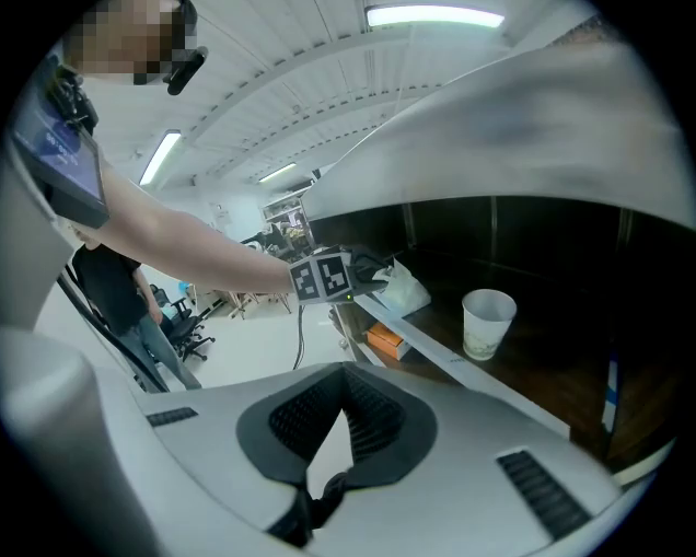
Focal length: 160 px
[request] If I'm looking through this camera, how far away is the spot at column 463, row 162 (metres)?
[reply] 0.082 m from the camera.
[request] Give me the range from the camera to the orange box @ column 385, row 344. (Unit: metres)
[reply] Approximately 0.557 m.
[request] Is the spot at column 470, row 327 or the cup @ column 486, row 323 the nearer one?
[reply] The cup @ column 486, row 323 is the nearer one.
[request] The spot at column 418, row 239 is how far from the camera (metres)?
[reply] The camera is 0.647 m from the spot at column 418, row 239.
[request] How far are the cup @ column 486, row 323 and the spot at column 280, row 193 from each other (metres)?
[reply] The distance is about 5.030 m.
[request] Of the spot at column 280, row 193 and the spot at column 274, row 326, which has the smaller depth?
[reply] I'd say the spot at column 274, row 326.
